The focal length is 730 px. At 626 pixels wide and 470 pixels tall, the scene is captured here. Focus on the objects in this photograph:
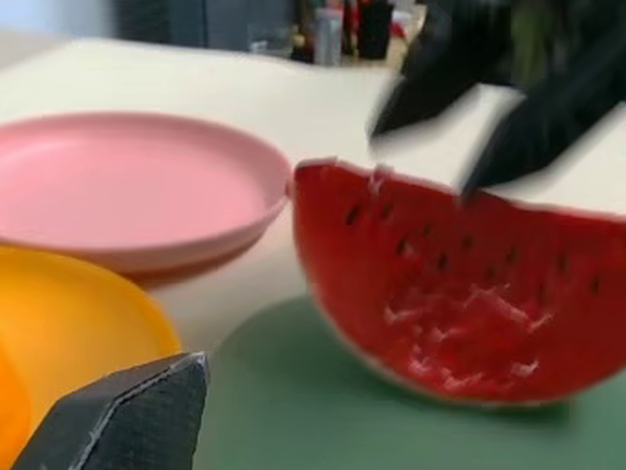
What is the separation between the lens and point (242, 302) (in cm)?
34.3

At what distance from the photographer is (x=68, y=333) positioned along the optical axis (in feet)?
0.996

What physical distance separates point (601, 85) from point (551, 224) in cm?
5.7

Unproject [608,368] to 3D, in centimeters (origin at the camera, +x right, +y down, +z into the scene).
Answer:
(10.9, 4.9, 25.2)

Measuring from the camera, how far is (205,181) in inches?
18.19

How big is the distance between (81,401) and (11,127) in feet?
1.413

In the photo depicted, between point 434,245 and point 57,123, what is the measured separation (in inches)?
12.32

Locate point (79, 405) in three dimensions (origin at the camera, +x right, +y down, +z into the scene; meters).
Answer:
(-0.024, 0.018, 0.076)

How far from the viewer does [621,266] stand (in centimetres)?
24.8

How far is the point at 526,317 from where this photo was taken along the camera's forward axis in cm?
26.1

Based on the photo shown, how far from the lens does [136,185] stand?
44.9 centimetres

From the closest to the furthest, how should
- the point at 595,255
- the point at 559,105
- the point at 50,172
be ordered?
the point at 559,105, the point at 595,255, the point at 50,172

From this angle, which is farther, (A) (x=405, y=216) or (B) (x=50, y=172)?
(B) (x=50, y=172)

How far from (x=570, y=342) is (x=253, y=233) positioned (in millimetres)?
184

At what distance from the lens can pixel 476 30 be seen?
0.899 ft

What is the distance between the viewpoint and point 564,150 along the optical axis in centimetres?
22.4

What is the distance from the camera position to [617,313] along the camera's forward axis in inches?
9.80

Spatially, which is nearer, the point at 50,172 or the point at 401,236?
the point at 401,236

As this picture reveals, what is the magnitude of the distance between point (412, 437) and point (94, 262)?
16.9 cm

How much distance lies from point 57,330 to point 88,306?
1.7 cm

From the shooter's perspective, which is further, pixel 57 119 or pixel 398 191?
pixel 57 119

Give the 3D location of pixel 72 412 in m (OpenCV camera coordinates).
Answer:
(-0.024, 0.018, 0.075)

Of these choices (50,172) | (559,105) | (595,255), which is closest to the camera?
(559,105)
